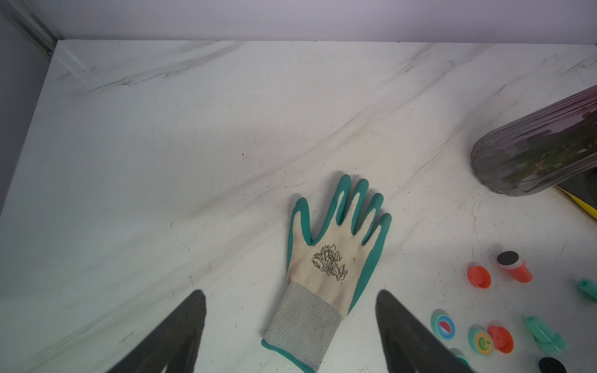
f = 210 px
the glove at (332, 263) fingertip range: 182 millimeters
